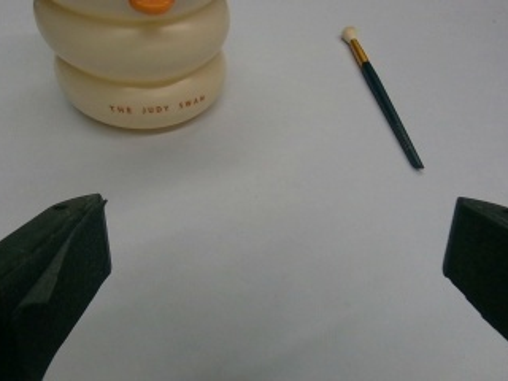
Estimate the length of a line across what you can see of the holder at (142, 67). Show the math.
Actual size ≈ 9.5 cm
Opposite edges: (54, 65), (224, 65)
Size in pixels = 224 - 54 = 170 px
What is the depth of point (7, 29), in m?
0.260
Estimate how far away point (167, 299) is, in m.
0.144
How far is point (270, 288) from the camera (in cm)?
15.2
